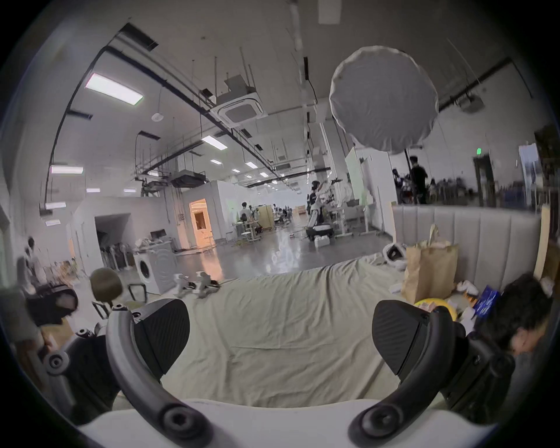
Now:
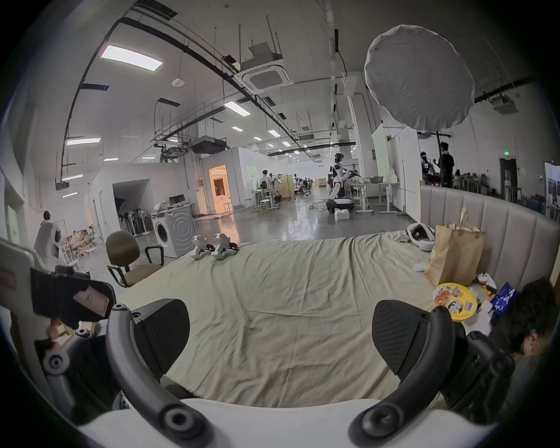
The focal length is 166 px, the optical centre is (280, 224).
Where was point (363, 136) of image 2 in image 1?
[337, 161]
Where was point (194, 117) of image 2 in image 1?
[174, 151]
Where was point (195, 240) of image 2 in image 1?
[177, 279]
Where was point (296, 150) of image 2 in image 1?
[274, 180]
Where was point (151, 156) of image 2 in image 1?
[133, 189]
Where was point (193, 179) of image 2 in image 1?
[174, 213]
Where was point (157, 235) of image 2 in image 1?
[140, 271]
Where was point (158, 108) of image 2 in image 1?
[139, 142]
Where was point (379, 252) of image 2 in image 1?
[356, 278]
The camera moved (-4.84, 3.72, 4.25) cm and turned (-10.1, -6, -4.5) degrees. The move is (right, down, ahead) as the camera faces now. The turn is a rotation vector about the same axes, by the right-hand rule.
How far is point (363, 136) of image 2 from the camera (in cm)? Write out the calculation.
Same point in image 1: (337, 161)
Lens distortion: too large to triangulate
Depth ≈ 485.8 cm
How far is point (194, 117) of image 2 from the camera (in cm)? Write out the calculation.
Same point in image 1: (174, 151)
Lens distortion: too large to triangulate
Depth ≈ 580.9 cm
